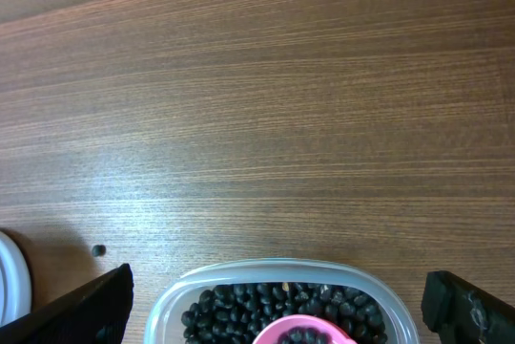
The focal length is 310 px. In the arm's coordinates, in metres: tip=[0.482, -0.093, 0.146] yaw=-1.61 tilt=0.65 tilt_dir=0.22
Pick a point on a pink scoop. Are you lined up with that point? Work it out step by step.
Pink scoop: pixel (303, 321)
Where the gripper would land if it went straight down: (312, 260)
Error right in the image: about -0.008 m
Error up in the image: about -0.039 m
Image right, in the arm's axes = (cos(yaw), sin(yaw)) = (cos(-1.61), sin(-1.61)) = (-0.039, -0.999)
Image up, in the arm's axes = (-sin(yaw), cos(yaw)) = (0.999, -0.039)
Move = error right * image right + error up * image up = -0.008 * (-0.039, -0.999) + (-0.039) * (0.999, -0.039) = (-0.039, 0.010) m
Goal = tip + move = (0.482, -0.093) + (-0.039, 0.010) = (0.443, -0.083) m
Length of the move = sqrt((-0.039)^2 + 0.010^2) = 0.040 m
Lined up (within 0.02 m)? 0.040 >= 0.02, so no
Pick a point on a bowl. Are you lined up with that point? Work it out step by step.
Bowl: pixel (272, 270)
Where the gripper would land if it went straight down: (312, 260)
Error right in the image: about -0.024 m
Error up in the image: about -0.006 m
Image right, in the arm's axes = (cos(yaw), sin(yaw)) = (cos(-1.61), sin(-1.61)) = (-0.039, -0.999)
Image up, in the arm's axes = (-sin(yaw), cos(yaw)) = (0.999, -0.039)
Move = error right * image right + error up * image up = -0.024 * (-0.039, -0.999) + (-0.006) * (0.999, -0.039) = (-0.005, 0.024) m
Goal = tip + move = (0.482, -0.093) + (-0.005, 0.024) = (0.477, -0.069) m
Length of the move = sqrt((-0.005)^2 + 0.024^2) = 0.025 m
Lined up (within 0.02 m)? 0.025 >= 0.02, so no
